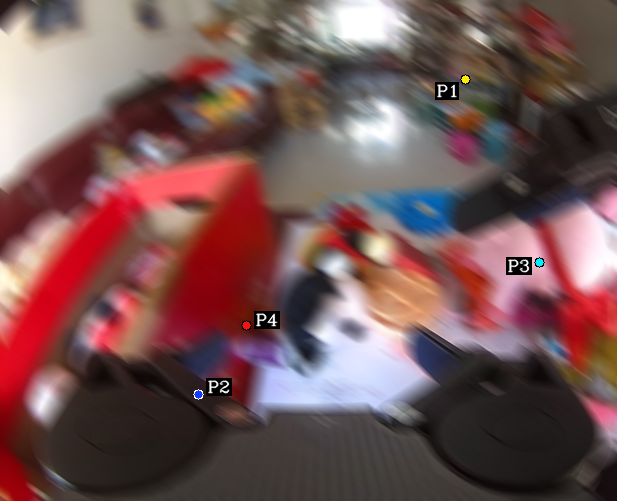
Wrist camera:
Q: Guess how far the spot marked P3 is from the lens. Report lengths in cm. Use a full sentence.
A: The spot marked P3 appears at a camera distance of 25.0 centimetres.
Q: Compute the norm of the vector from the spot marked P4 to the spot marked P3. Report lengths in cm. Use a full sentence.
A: The spot marked P4 and the spot marked P3 sit about 37.5 centimetres from each other.
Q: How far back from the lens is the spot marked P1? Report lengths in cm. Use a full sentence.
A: The distance between the camera and the spot marked P1 comes out to 217.2 centimetres.
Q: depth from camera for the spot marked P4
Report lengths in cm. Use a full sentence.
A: From the lens, the spot marked P4 is about 37.8 centimetres away.
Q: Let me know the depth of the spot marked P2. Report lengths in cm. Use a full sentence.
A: The camera sees the spot marked P2 at a depth of 6.6 centimetres.
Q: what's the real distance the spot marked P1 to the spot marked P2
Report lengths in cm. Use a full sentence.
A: In the real scene, the spot marked P1 and the spot marked P2 are separated by 316.7 centimetres, point to point.
